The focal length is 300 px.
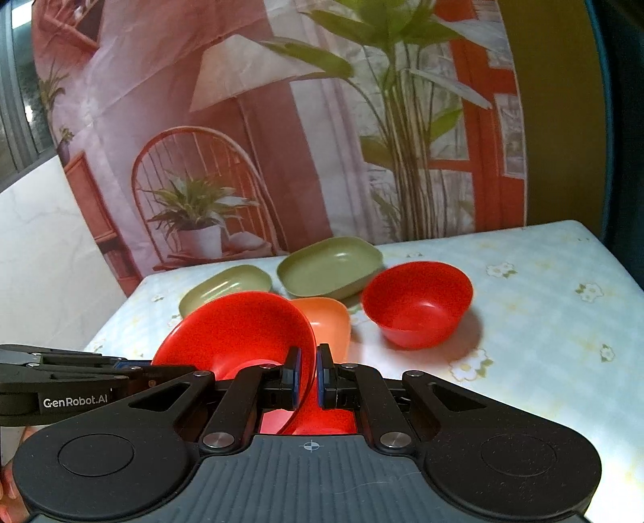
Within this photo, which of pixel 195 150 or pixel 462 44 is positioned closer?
pixel 462 44

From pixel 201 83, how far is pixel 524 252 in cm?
64.5

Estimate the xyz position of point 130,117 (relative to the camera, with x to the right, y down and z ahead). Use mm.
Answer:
(-428, -396, 555)

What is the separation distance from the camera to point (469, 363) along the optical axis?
0.834ft

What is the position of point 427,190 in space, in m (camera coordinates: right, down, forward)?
(0.211, -0.159, 0.485)

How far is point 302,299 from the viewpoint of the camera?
0.37 metres

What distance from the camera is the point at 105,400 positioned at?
106mm

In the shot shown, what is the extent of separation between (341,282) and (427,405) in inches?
14.20

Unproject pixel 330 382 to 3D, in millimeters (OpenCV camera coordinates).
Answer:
(8, 34, 97)

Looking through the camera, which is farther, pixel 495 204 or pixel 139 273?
pixel 139 273

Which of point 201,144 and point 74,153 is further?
point 74,153

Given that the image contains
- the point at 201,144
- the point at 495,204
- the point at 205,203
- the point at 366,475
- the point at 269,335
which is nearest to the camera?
the point at 366,475

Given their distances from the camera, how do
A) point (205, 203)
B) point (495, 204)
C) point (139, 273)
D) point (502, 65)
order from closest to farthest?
point (502, 65) → point (495, 204) → point (205, 203) → point (139, 273)

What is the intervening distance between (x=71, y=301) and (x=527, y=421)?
1312 mm

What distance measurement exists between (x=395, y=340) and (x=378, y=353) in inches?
1.22

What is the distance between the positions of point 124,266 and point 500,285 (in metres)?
1.02

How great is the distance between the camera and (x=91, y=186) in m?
0.71

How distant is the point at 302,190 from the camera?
1.857ft

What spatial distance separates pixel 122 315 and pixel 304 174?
47.7 centimetres

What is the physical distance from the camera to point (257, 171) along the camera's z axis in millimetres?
565

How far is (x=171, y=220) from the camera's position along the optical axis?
2.319 feet

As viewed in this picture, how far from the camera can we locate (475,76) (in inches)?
13.34

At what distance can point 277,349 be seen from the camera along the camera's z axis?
0.606 feet
